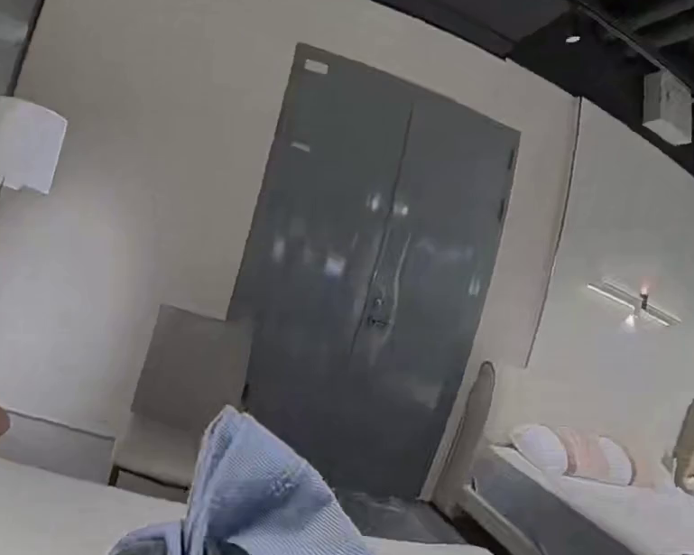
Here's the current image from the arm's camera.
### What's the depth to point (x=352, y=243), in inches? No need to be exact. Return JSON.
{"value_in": 109}

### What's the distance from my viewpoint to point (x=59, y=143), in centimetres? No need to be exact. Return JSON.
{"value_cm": 167}

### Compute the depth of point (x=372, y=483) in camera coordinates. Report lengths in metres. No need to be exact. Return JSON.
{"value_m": 2.91}

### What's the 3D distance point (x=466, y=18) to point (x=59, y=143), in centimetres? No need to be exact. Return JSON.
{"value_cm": 234}

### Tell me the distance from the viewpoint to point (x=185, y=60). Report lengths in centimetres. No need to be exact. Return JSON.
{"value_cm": 244}

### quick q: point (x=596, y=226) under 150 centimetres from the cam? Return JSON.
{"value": false}

